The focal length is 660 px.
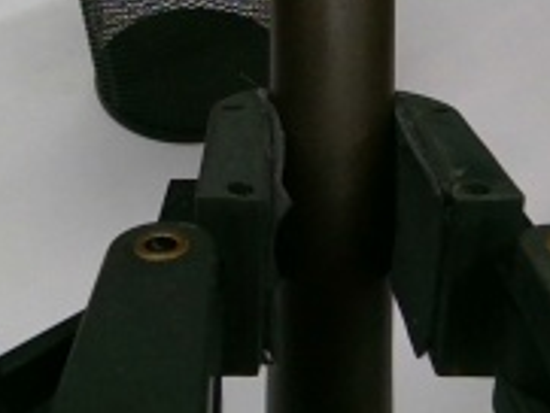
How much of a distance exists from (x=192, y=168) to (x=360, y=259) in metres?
0.173

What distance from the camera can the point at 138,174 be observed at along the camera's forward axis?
0.254 meters

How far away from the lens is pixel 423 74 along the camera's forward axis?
0.293 m

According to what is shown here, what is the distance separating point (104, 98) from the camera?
268 millimetres

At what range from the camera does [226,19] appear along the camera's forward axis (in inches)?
8.65

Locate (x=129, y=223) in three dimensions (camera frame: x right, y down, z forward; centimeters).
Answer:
(-5.2, 0.6, 24.0)

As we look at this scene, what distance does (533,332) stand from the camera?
7.0cm

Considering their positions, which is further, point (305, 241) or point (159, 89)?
point (159, 89)

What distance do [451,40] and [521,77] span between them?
0.037 m

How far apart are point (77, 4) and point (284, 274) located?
269mm

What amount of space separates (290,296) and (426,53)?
23.6 centimetres

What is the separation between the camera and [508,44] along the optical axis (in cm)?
30.8

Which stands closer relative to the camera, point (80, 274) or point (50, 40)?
point (80, 274)

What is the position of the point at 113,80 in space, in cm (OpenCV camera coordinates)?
(-6.2, -4.8, 25.0)

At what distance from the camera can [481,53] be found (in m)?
0.303

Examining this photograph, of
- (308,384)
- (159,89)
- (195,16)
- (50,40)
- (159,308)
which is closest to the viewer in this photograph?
(159,308)

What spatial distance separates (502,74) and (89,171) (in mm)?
185

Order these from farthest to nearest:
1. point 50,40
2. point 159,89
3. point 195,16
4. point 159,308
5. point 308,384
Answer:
point 50,40, point 159,89, point 195,16, point 308,384, point 159,308

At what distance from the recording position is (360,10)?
8.2 centimetres

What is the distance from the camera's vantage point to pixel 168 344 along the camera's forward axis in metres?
0.061

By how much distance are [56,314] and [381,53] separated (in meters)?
0.166

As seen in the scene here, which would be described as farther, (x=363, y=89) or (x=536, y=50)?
(x=536, y=50)

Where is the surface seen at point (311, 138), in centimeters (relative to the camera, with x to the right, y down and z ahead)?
(0.5, -0.9, 8.5)
